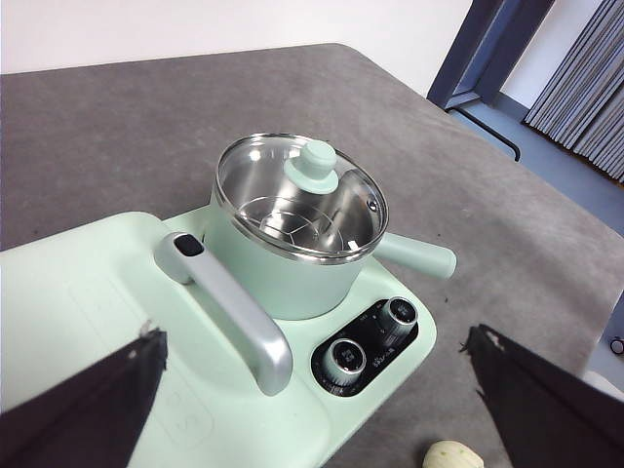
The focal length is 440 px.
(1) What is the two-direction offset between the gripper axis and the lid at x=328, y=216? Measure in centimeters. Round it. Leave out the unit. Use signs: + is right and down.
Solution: 1, 5
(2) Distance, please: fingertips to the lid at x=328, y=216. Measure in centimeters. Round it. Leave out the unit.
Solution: 27
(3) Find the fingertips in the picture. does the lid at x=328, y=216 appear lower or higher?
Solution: higher
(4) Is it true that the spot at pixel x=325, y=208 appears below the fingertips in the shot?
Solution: no
